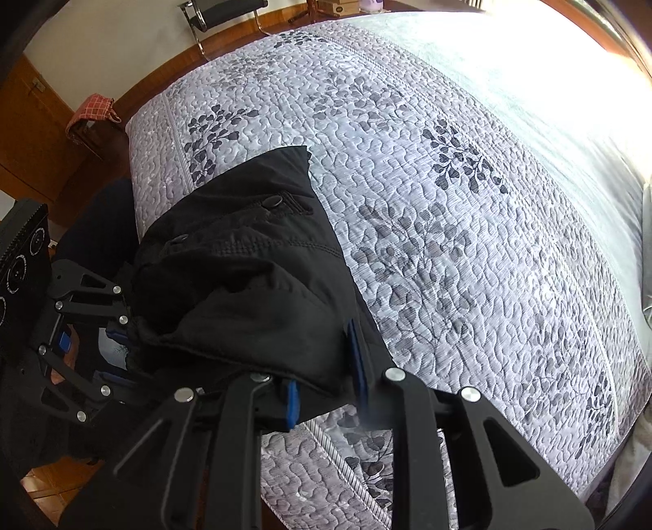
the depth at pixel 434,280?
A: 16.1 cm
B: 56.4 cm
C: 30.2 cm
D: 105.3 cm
C
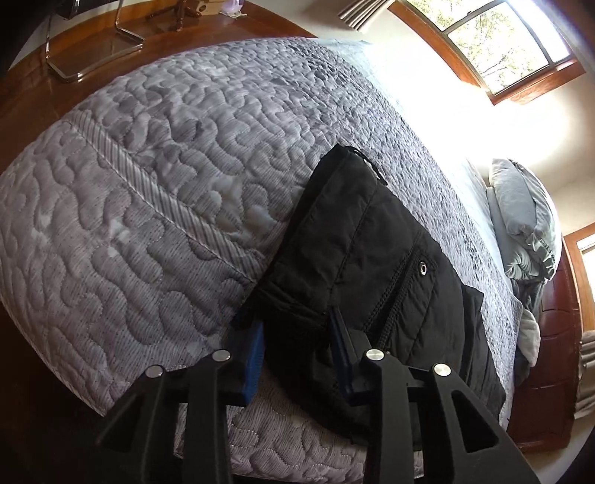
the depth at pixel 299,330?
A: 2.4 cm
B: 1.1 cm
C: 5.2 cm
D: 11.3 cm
D
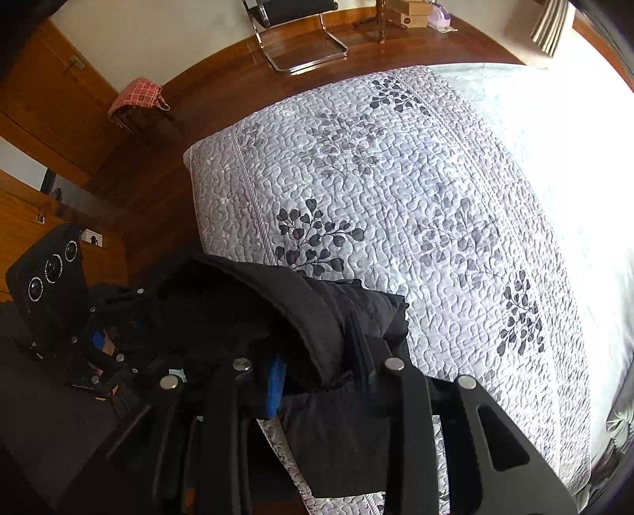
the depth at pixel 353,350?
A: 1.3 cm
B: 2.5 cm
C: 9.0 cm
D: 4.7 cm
C
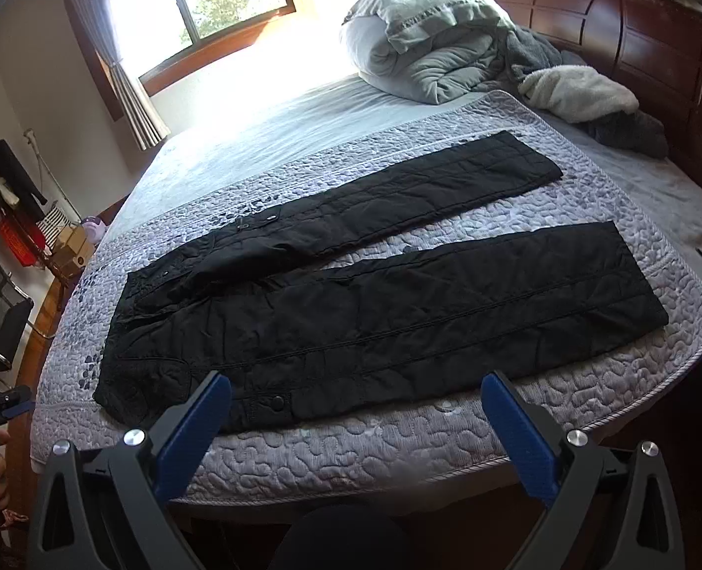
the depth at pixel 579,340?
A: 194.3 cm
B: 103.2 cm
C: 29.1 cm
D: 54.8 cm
C
